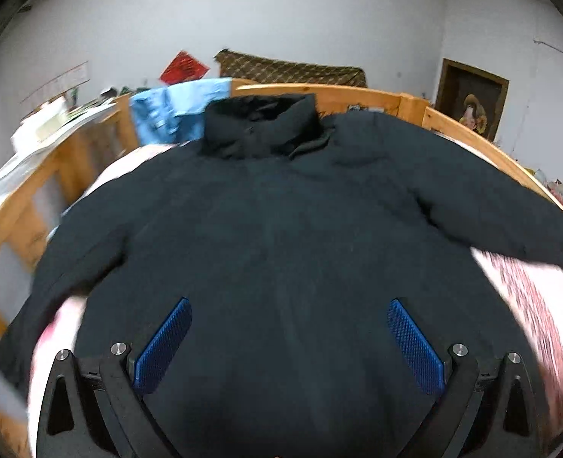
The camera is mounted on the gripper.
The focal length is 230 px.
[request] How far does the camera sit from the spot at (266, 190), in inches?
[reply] around 13.9 in
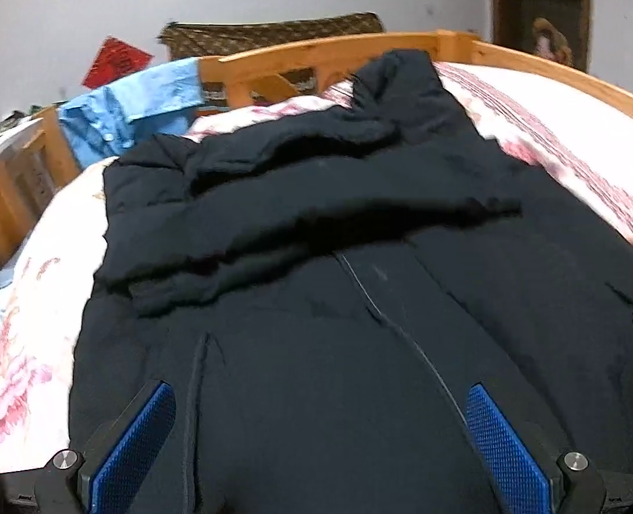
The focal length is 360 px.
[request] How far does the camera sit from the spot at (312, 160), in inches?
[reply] around 13.6 in
